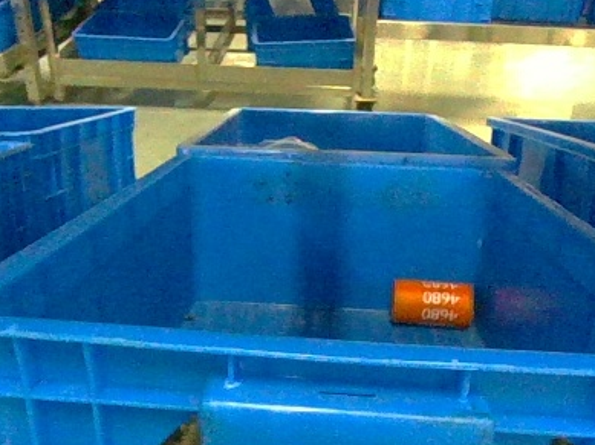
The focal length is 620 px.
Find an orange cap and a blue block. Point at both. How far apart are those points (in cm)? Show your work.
Orange cap: at (421, 303), depth ~ 60.0 cm
Blue block: at (343, 135), depth ~ 104.3 cm
Gap in the image plane ~ 28.8 cm
Depth gap = 104.3 - 60.0 = 44.3 cm
Straight-line distance = sqrt(gap in the image plane**2 + depth gap**2) = sqrt(28.8**2 + 44.3**2) = 52.8 cm
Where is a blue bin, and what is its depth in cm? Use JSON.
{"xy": [91, 343], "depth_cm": 21.9}
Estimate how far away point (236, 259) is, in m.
0.64
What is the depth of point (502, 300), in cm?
53.8
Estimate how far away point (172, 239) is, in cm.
55.5
